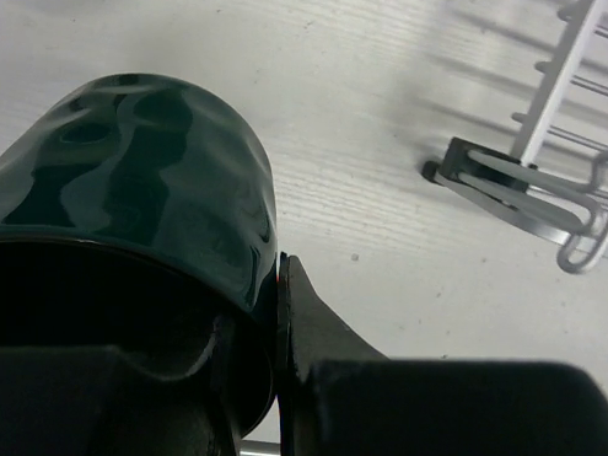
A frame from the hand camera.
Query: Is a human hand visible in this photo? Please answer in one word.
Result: No
Query: camera to the dark teal mug seen at [146, 183] distance pls
Use inches.
Result: Approximately 4.3 in.
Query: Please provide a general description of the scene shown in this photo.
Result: A glossy, dark green, rounded object that appears to be a mug or cup is seen up close on the left, next to the black fingers of a gripper at the bottom of the view. Beneath them is a pale surface with small specks and faint lines. A light-coloured wire rack with a dark fitting at its corner stands at the upper right.
